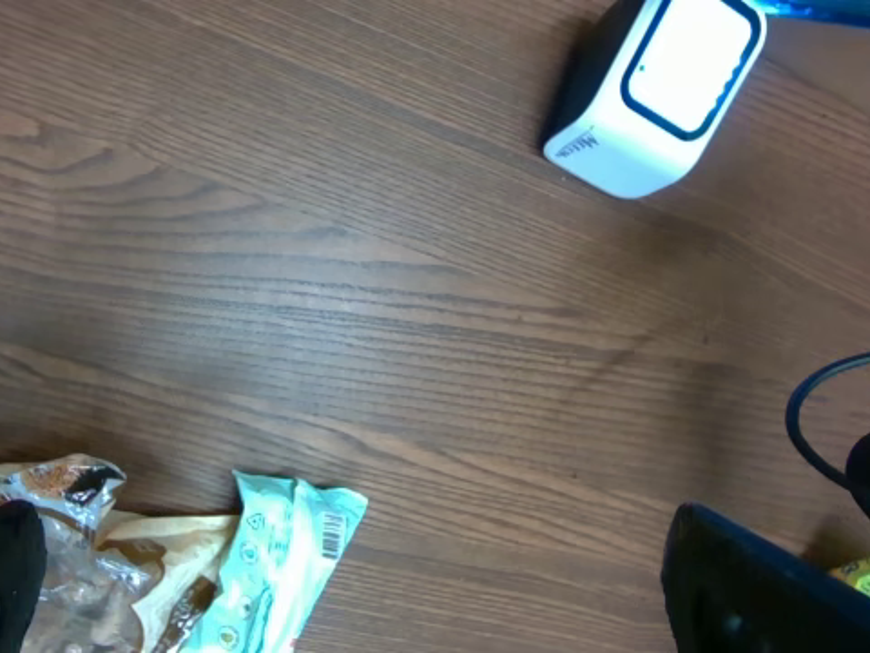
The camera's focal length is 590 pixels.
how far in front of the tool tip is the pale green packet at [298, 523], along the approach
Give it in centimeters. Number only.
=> 17.4
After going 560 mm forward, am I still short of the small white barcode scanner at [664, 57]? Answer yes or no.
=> no
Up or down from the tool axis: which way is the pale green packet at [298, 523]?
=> down
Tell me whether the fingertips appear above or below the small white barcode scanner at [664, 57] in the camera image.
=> below
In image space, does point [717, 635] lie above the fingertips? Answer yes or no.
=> no
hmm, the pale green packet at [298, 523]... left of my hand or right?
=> left
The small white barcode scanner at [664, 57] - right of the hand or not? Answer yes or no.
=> yes
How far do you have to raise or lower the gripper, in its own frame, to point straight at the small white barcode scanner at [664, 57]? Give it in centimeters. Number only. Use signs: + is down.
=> -6.4
